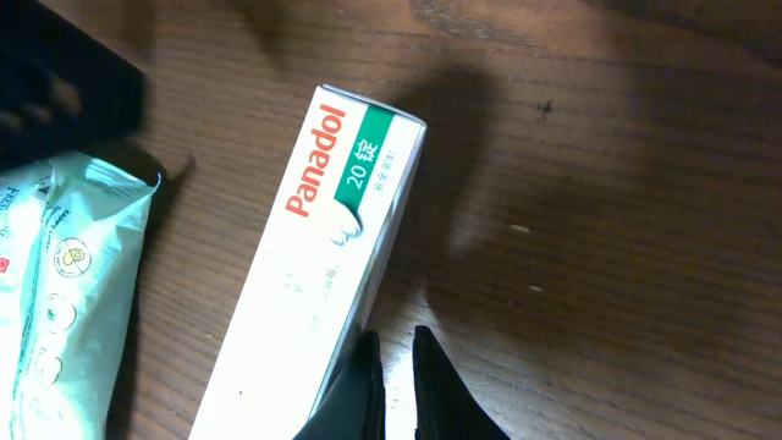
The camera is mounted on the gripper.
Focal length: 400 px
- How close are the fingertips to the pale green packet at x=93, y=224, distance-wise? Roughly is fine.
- 4 inches
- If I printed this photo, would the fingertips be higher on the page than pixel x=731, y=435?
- yes
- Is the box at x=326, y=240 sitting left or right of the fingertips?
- left
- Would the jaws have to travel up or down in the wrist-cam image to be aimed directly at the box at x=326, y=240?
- up
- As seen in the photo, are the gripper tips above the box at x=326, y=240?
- no
